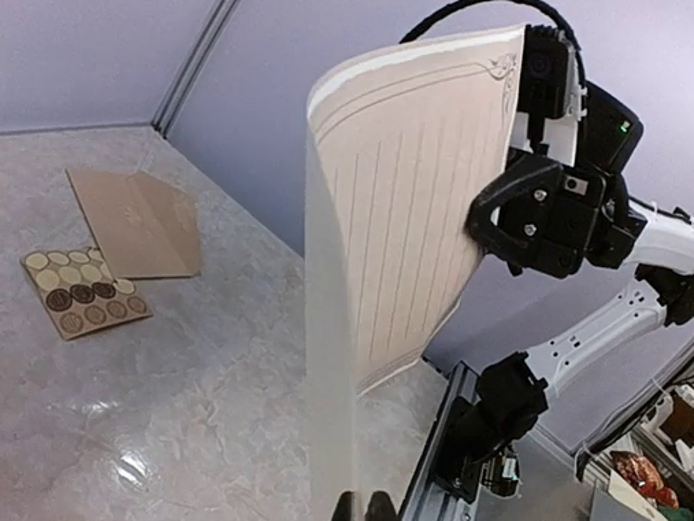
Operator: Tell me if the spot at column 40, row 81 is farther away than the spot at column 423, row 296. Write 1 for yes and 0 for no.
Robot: 1
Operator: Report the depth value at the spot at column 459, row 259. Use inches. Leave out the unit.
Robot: 9.1
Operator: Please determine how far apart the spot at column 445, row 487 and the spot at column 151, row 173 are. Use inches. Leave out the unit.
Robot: 24.2
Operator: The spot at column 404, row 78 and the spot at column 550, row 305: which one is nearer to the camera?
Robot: spot at column 404, row 78
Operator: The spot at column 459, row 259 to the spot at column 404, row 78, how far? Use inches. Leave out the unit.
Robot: 3.9
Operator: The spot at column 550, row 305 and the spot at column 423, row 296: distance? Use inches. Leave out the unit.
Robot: 23.2
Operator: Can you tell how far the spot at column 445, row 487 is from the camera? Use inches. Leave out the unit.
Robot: 20.8
